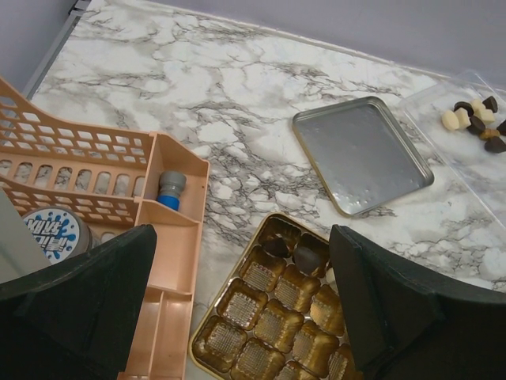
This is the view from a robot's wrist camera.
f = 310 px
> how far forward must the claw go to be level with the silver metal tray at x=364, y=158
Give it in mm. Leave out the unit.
278
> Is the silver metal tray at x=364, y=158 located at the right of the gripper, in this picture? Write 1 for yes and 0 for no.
1
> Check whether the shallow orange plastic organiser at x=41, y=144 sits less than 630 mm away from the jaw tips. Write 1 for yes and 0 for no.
1
